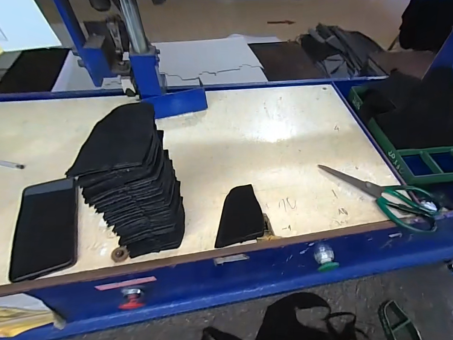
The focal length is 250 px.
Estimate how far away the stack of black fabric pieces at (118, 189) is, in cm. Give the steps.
Edges: (115, 107), (164, 250)
Real size parallel to the image plane ≈ 19.1 cm
Apparent size = √((164 − 115)² + (250 − 107)²) = 151 px
Distance = focal length × real size ÷ apparent size = 250 × 19.1 ÷ 151 = 31.6 cm
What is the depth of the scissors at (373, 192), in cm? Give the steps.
Edges: (318, 168), (430, 194)
Real size parallel to the image plane ≈ 21.0 cm
Apparent size = √((430 − 318)² + (194 − 168)²) = 115 px
Distance = focal length × real size ÷ apparent size = 250 × 21.0 ÷ 115 = 45.7 cm
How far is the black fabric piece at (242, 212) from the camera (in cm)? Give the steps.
Edges: (240, 185), (239, 243)
Real size parallel to the image plane ≈ 9.3 cm
Apparent size = √((240 − 239)² + (243 − 185)²) = 58 px
Distance = focal length × real size ÷ apparent size = 250 × 9.3 ÷ 58 = 40.1 cm
